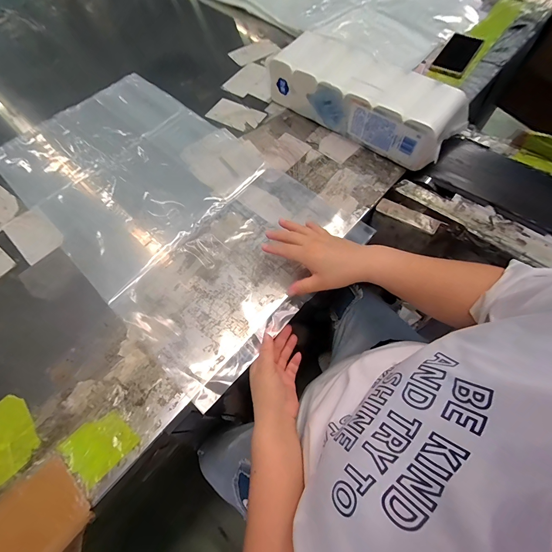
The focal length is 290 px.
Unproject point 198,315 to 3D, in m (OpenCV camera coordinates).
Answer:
(-0.126, 0.063, 0.462)

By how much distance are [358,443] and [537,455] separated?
0.430ft

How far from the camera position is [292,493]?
0.334 m

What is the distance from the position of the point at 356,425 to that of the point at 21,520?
427mm

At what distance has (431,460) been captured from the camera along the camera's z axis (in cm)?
23.0

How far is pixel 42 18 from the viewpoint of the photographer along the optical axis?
0.903 m

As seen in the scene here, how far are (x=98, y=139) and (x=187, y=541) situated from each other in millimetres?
1209

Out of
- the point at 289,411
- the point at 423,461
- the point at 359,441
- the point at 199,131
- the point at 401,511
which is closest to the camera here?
the point at 401,511

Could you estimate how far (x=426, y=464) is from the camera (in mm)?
230

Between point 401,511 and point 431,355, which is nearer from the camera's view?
point 401,511

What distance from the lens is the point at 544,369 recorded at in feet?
0.713

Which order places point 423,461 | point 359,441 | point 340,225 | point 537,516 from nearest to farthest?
point 537,516 → point 423,461 → point 359,441 → point 340,225

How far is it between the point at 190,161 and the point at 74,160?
24.7cm

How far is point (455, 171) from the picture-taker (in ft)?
1.871

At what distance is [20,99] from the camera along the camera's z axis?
87.2cm

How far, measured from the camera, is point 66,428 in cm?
39.6

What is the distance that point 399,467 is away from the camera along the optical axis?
0.238m

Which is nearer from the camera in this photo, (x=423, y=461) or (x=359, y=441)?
(x=423, y=461)

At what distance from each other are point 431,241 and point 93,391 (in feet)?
2.006

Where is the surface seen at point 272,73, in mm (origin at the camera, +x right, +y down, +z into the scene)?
(-10, -436, 633)

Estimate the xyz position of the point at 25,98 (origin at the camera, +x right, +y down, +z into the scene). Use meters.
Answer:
(-0.764, -0.541, 0.874)

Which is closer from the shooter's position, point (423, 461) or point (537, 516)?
point (537, 516)

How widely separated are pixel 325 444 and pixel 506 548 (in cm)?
16.4
